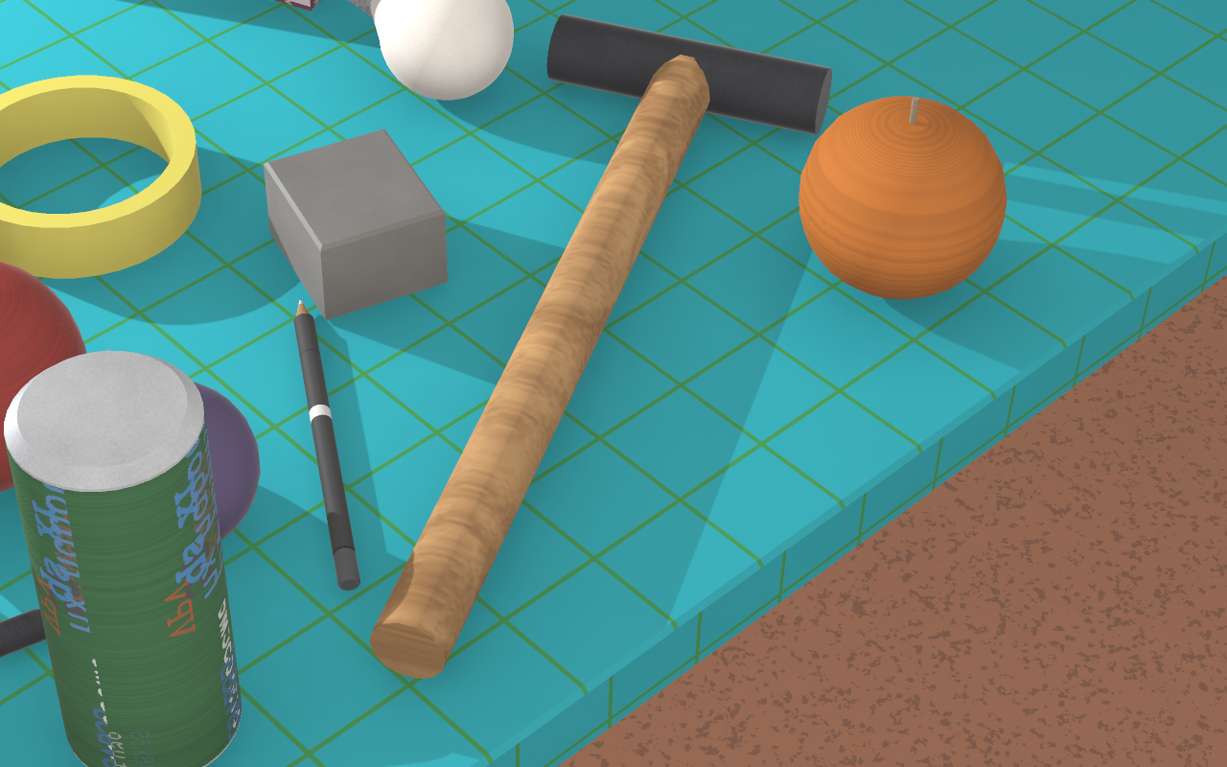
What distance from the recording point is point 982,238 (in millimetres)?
862

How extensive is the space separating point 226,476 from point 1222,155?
0.428 metres

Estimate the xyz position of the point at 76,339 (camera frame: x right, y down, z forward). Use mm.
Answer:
(-175, -14, 796)

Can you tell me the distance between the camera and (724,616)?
0.800m

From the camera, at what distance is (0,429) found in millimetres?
770

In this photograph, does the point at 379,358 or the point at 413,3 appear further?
the point at 413,3

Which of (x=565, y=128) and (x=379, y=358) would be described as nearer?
(x=379, y=358)

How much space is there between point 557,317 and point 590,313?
0.55 inches

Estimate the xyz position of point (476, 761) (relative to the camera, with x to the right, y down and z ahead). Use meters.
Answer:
(-0.041, 0.114, 0.738)

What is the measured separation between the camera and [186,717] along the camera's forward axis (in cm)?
70.9

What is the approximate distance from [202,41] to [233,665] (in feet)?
1.182

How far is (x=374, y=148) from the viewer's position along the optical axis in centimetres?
89.6

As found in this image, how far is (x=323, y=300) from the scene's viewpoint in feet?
2.860

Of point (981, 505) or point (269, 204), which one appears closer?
point (269, 204)

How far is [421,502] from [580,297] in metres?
0.096

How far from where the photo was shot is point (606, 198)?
2.933ft

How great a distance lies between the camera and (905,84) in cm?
99.1
